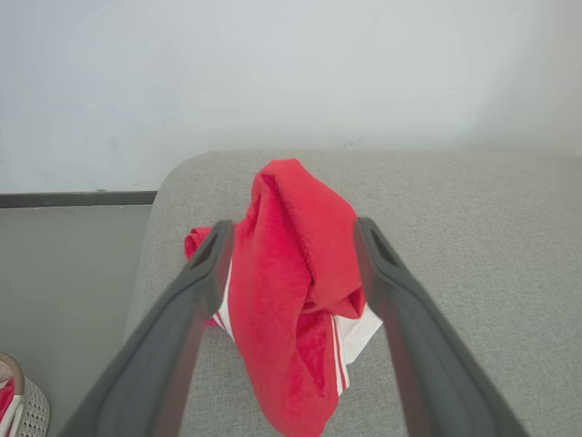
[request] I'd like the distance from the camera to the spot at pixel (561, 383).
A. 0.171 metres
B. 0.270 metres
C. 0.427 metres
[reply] B
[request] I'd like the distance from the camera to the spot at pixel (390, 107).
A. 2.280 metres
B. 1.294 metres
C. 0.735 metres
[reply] C
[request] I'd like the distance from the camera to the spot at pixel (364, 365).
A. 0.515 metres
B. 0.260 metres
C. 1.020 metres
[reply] B
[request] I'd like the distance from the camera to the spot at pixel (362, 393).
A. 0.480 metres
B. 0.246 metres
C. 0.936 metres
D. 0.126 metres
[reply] B
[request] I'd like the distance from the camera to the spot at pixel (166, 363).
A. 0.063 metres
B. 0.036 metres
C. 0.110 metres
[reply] A
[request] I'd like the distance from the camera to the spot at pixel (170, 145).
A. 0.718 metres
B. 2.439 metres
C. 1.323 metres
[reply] A
